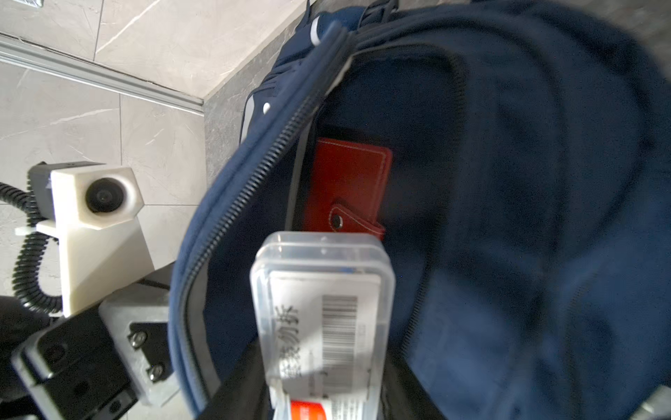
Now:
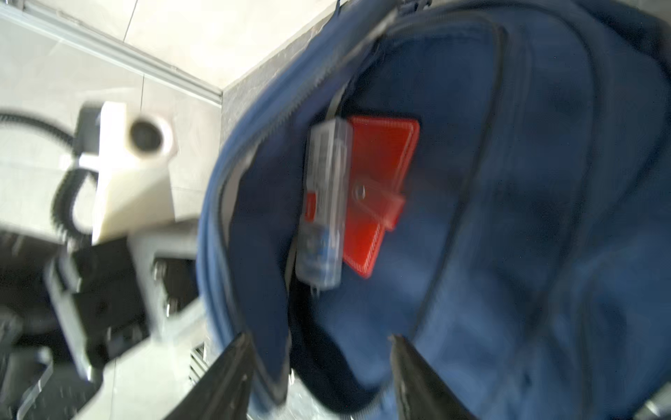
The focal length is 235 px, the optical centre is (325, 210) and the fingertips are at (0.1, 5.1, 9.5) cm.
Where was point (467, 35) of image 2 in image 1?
[428, 60]
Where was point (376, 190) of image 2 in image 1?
[354, 219]
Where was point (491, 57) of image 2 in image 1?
[453, 85]
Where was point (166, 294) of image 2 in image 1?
[149, 363]
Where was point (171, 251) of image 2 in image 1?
[147, 320]
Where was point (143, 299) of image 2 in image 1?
[125, 368]
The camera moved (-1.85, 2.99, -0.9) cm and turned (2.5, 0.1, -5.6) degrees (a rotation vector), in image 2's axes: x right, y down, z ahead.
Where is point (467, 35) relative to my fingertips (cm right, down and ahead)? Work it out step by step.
In image 1: (428, 60)
Lens distortion: small
Without the rotation = (428, 60) rotated by (-2.5, -0.1, 5.6) degrees = (438, 84)
Parallax in y = 84 − 35 = 49 px
Pixels from centre = 84 − 210 = -126 px
Depth = (focal length × move down − pixels from centre × move ahead) / parallax = (235 × 2.99 − (-126) × (-0.9)) / 49 = (702.65 − 113.4) / 49 = 589.25 / 49 = 12.0 cm
Right of the camera ≈ 7.3 cm
Down from the camera ≈ -8.3 cm
Offset = (right, down, depth) − fingertips = (7.3, -8.3, 12.0) − (0.1, 5.1, 9.5) = (7.2, -13.4, 2.5) cm
If I closed now, would that point be between the fingertips? no
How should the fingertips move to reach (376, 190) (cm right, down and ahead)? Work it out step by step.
In image 1: (354, 219)
Lens distortion: small
Without the rotation = (354, 219) rotated by (-2.5, -0.1, 5.6) degrees = (352, 232)
Parallax in y = 232 − 190 = 42 px
Pixels from centre = 232 − 210 = 22 px
Depth = (focal length × move down − pixels from centre × move ahead) / parallax = (235 × 2.99 − 22 × (-0.9)) / 42 = (702.65 − (-19.8)) / 42 = 722.45 / 42 = 17.2 cm
Right of the camera = (x − centre x) × depth / focal length = (376 − 325) × 17.2 / 235 = 3.7 cm
Down from the camera = (y − centre y) × depth / focal length = (190 − 210) × 17.2 / 235 = -1.5 cm
Offset = (right, down, depth) − fingertips = (3.7, -1.5, 17.2) − (0.1, 5.1, 9.5) = (3.6, -6.6, 7.7) cm
If I closed now, would that point be between the fingertips? no
